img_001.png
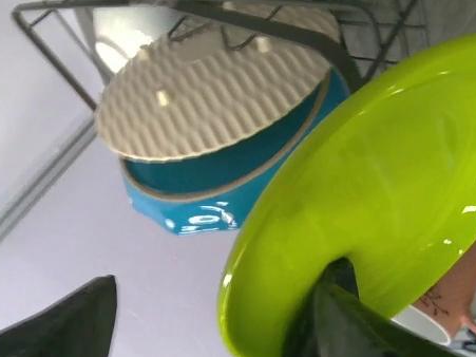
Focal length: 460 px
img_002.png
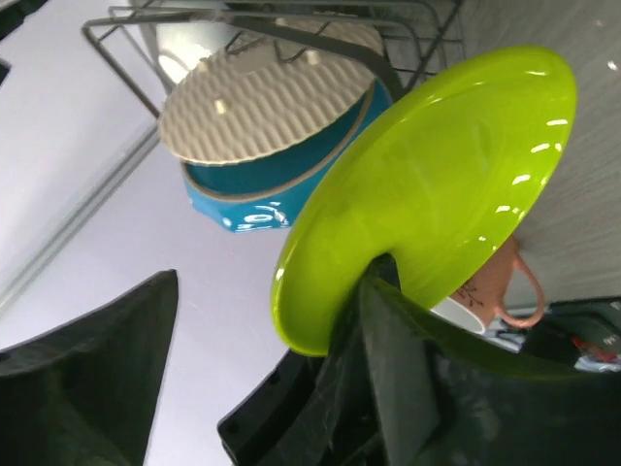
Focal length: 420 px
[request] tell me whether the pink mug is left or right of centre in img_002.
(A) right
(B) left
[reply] (A) right
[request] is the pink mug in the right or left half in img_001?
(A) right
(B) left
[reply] (A) right
